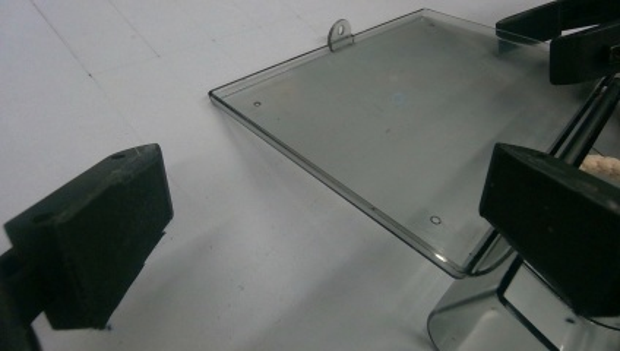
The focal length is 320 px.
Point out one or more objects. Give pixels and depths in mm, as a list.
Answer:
- lid (380,138): 159 mm

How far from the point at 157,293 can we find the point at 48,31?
132 mm

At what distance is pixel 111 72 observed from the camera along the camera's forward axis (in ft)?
0.458

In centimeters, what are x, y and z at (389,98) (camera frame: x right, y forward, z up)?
(4.4, 17.7, 4.3)

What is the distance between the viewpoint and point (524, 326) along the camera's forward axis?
75mm

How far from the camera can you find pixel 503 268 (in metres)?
0.079

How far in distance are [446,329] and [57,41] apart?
0.639ft

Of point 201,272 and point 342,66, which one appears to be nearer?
point 201,272

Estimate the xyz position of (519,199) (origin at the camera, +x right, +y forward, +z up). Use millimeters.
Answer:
(42, 63, -5)

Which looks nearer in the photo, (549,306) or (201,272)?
(201,272)

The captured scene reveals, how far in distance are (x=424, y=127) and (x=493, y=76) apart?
89 millimetres

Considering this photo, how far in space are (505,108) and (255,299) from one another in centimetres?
18.9

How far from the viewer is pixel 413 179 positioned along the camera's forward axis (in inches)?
5.90

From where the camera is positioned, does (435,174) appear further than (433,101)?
No

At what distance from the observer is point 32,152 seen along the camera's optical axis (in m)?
0.112

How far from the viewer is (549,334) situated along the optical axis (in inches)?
4.88

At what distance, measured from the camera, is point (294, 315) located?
105 millimetres

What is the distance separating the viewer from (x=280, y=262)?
0.372ft
